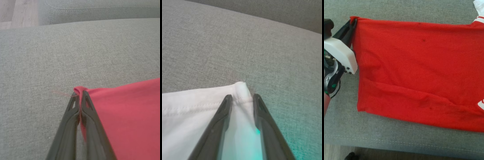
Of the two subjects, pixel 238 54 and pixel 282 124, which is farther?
pixel 238 54

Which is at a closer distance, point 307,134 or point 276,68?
point 307,134

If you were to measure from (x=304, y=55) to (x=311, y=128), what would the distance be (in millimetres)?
78

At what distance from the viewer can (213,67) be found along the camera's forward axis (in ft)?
0.359

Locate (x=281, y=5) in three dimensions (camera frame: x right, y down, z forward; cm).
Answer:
(8.7, -16.6, 25.5)

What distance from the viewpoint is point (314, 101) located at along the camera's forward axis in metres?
0.102

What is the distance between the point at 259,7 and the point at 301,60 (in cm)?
20.5

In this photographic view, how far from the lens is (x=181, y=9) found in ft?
0.487

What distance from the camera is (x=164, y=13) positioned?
0.143m

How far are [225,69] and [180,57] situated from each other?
0.159 ft

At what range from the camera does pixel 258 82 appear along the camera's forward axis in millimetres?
106

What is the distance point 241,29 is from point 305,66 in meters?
0.086

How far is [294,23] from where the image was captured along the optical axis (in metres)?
0.276

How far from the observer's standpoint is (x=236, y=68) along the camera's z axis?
0.364ft

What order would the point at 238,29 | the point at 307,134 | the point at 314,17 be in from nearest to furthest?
the point at 307,134
the point at 238,29
the point at 314,17

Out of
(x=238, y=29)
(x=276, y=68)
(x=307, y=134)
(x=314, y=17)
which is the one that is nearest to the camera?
(x=307, y=134)

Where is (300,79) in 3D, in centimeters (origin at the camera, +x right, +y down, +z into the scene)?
(5.9, 0.0, 11.1)

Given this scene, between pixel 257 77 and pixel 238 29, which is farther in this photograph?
pixel 238 29

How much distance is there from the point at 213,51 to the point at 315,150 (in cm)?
13.0

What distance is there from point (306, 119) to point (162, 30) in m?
0.179

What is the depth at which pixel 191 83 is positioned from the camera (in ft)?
0.330

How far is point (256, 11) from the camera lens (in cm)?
27.1

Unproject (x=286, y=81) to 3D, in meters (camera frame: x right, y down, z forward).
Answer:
(0.044, 0.002, 0.108)
